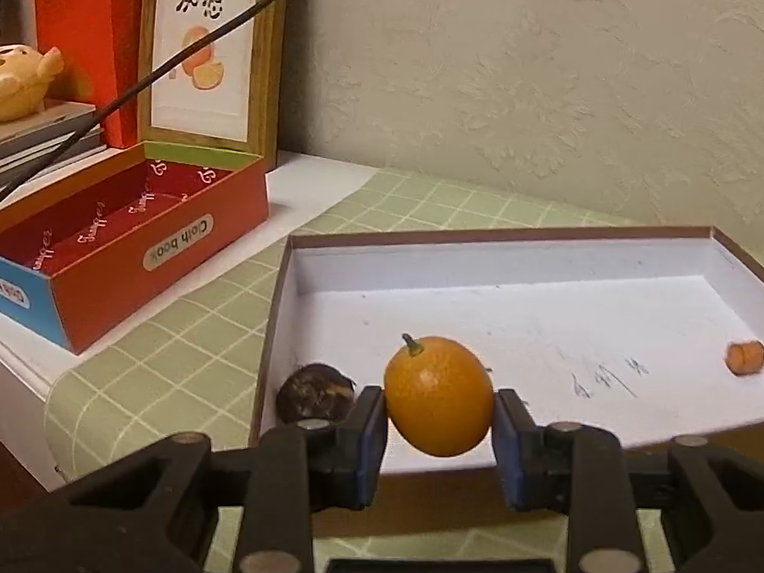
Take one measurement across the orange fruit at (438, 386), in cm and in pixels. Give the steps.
Real size ≈ 3.1 cm
Endpoints: (434, 455), (441, 338)
Size in pixels = √((441 − 434)² + (455 − 338)²) = 117 px
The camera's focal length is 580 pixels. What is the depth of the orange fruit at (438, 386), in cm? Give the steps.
Distance from the camera = focal length × real size / size in pixels = 580 × 3.1 / 117 = 15.4 cm
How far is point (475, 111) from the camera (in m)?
0.59
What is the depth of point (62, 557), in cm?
5.3
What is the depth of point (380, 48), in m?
0.60
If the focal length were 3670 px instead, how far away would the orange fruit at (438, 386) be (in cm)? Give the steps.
Distance from the camera = focal length × real size / size in pixels = 3670 × 3.1 / 117 = 97.2 cm
